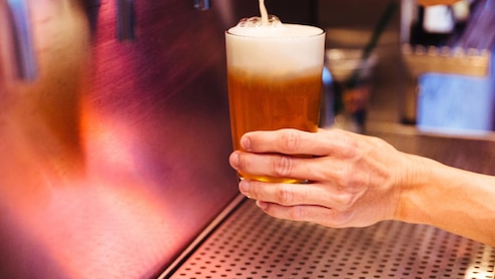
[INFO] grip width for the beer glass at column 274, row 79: 85 millimetres.
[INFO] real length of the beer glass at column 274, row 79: 144 millimetres.
